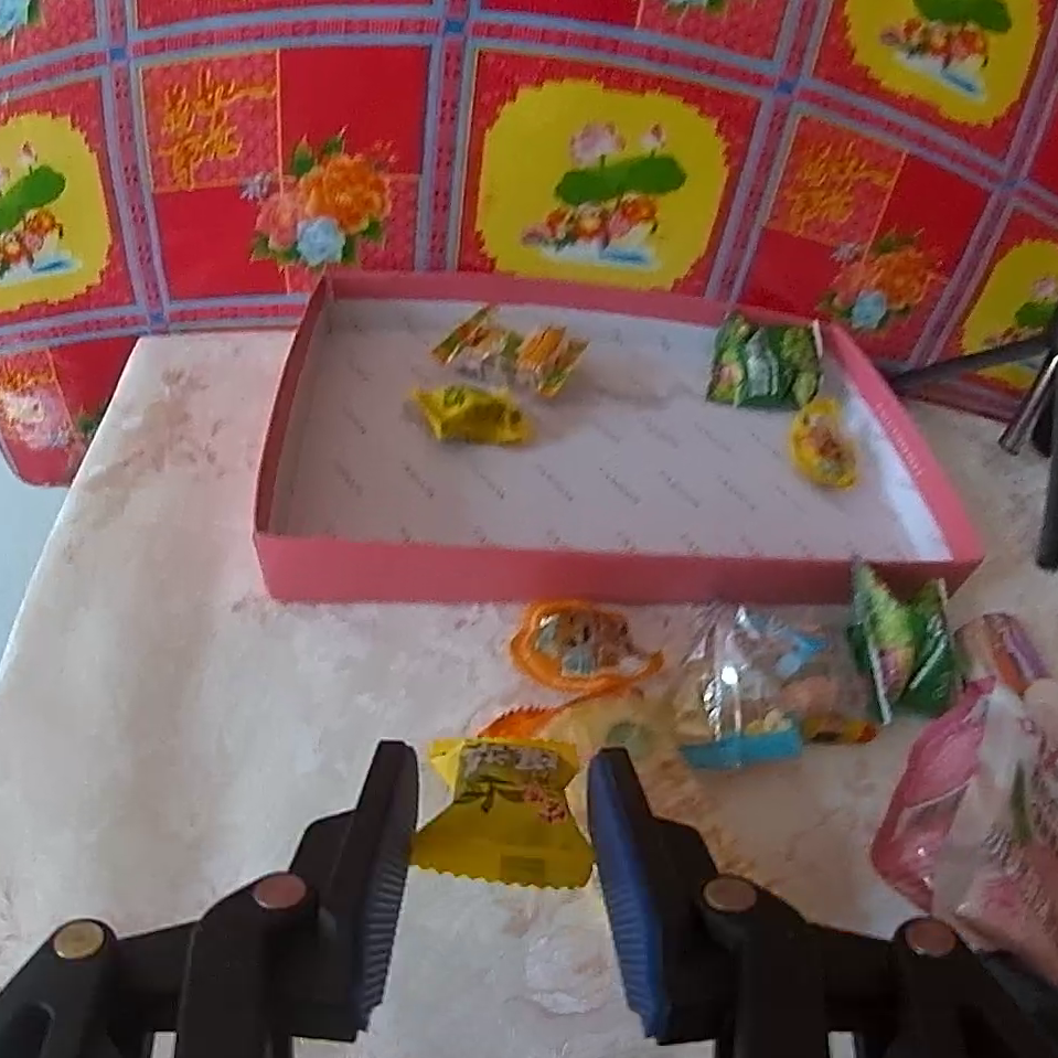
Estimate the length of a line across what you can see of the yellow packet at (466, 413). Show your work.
Actual span ≈ 4.3 cm
Opposite edges: (421, 410), (526, 417)
Span in the image = √((526 - 421)² + (417 - 410)²) = 105 px
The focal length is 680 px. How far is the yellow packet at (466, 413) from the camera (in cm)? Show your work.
Distance from the camera = focal length · actual span / span in the image = 680 · 4.3 / 105 = 27.8 cm
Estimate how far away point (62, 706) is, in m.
0.180
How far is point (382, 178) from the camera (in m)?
0.259
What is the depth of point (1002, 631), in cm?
22.4
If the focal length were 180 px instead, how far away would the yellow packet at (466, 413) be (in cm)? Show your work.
Distance from the camera = focal length · actual span / span in the image = 180 · 4.3 / 105 = 7.4 cm
